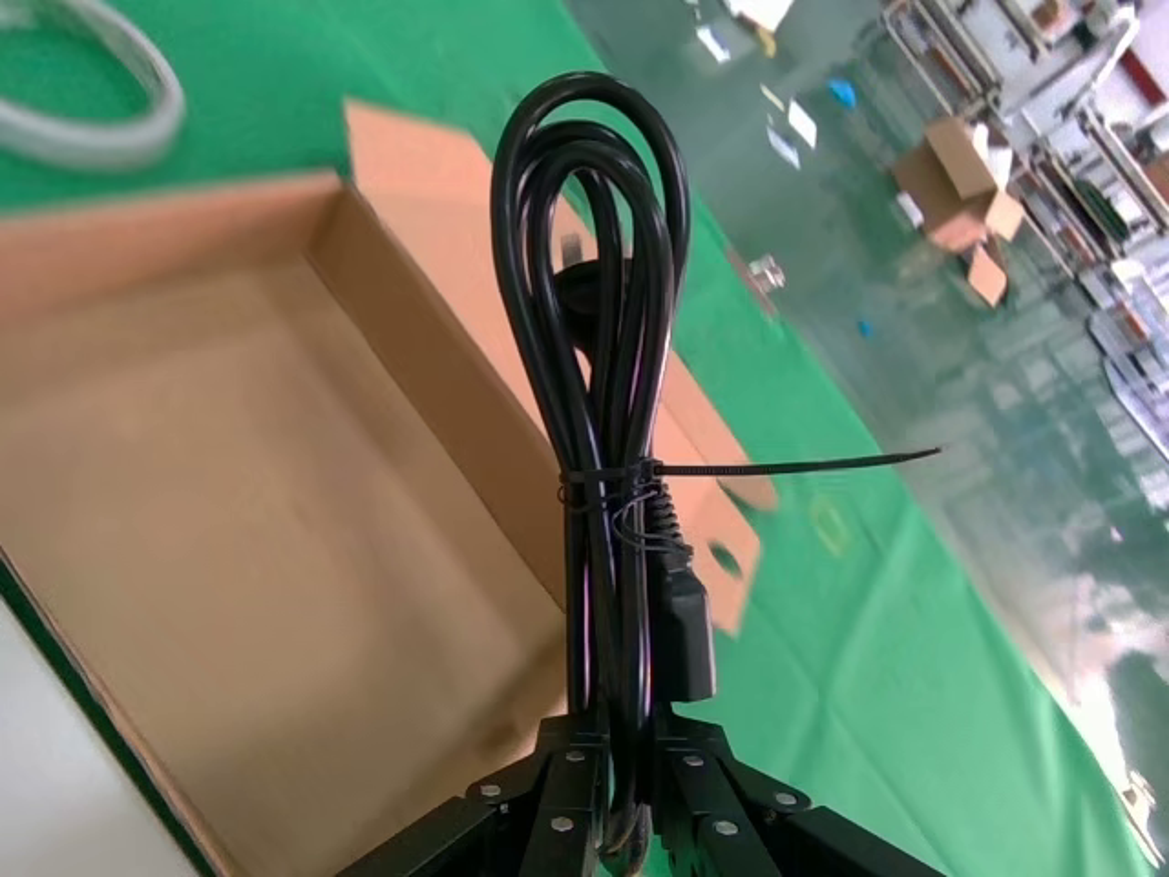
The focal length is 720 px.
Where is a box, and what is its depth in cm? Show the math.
Position in the image: (956, 192)
Edges: (920, 144), (986, 237)
Apparent span = √((986 − 920)² + (237 − 144)²) = 114 px
Physical span ≈ 60.3 cm
Depth = focal length × physical span / apparent span = 720 × 60.3 / 114 = 380.8 cm
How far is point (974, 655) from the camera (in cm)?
60.2
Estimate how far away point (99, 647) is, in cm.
23.1
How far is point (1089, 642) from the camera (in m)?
3.214
